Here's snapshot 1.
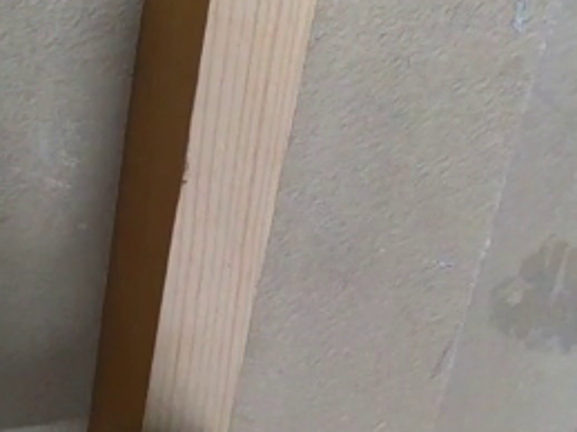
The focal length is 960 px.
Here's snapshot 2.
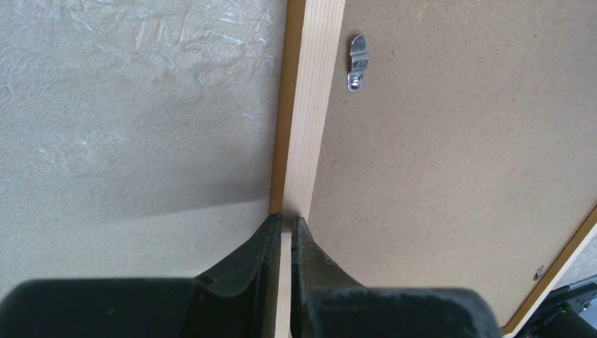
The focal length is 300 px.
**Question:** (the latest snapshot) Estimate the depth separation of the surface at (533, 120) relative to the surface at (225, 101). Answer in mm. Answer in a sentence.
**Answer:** The difference in camera distance, the surface at (533, 120) minus the surface at (225, 101), is 67 mm.

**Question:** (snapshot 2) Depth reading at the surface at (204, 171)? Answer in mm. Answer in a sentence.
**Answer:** The distance between the lens and the surface at (204, 171) is 141 mm.

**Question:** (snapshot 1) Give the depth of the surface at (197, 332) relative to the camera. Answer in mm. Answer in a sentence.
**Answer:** The depth at the surface at (197, 332) is 138 mm.

